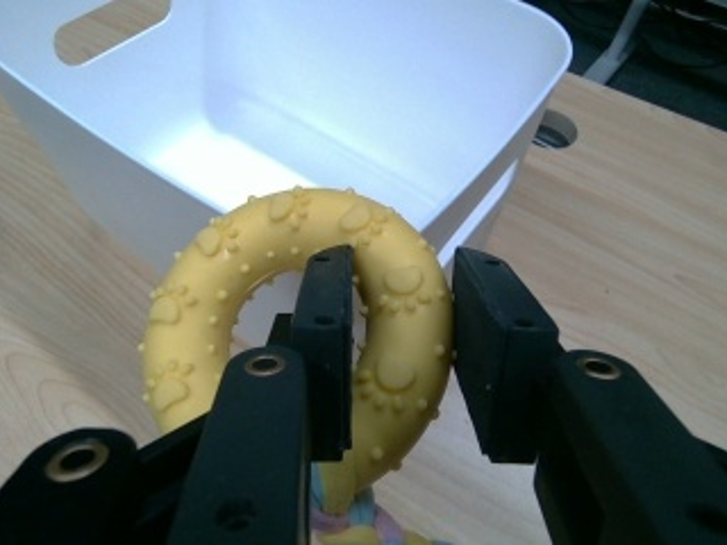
Input: Give the depth of point (x=487, y=471) relative to the camera.
Output: 25.7 cm
Input: Point (x=39, y=232): less than 80 cm from camera?
Output: yes
Input: What's the depth of point (x=194, y=334) in this frame?
Output: 9.6 cm
Input: Can you measure point (x=35, y=121) to point (x=139, y=141)?
Output: 13.5 cm
Input: Length of the straight line joining point (x=487, y=471) and point (x=194, y=334)?
Output: 21.0 cm
Input: does point (x=139, y=141) exceed 20 cm in distance from the camera
Output: yes
Input: How far back from the lens is point (x=625, y=330)?
Output: 30.6 cm
